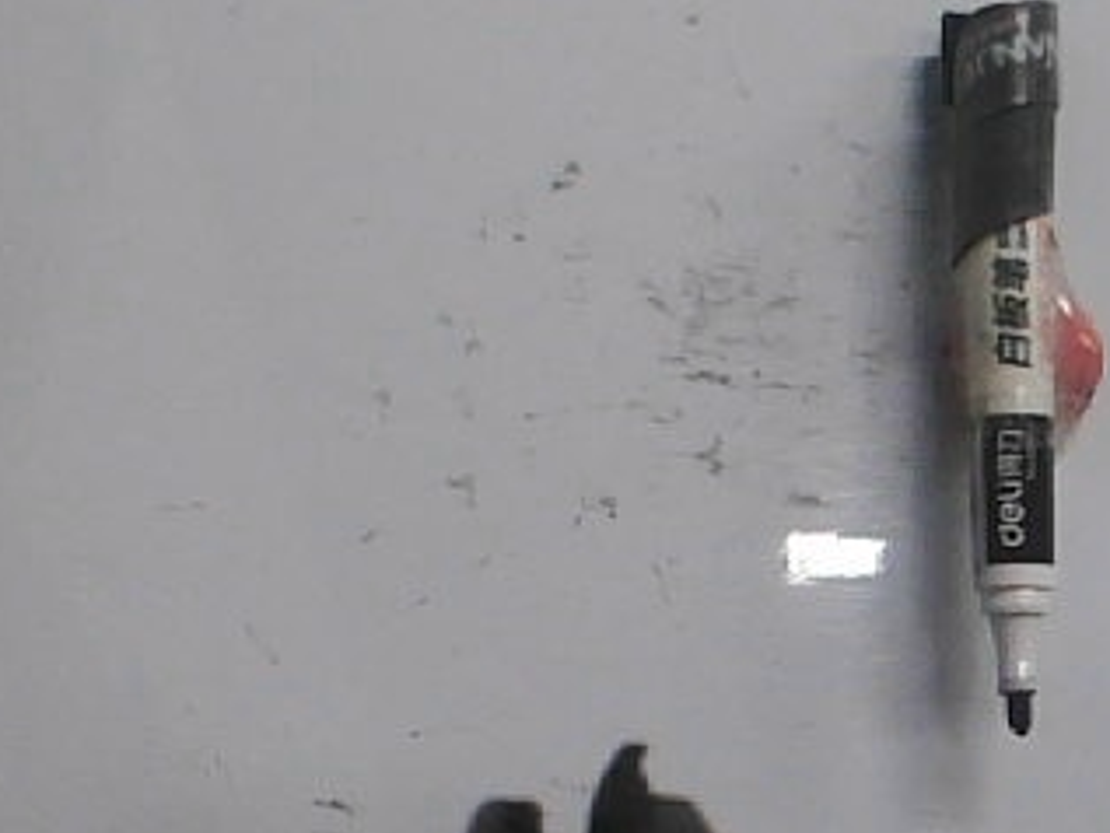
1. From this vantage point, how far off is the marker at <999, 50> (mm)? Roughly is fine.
The camera is 325 mm from the marker at <999, 50>.
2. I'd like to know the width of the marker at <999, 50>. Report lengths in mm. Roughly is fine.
About 18 mm, judging by the image.
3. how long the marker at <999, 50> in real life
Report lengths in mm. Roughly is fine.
Somewhere around 138 mm.
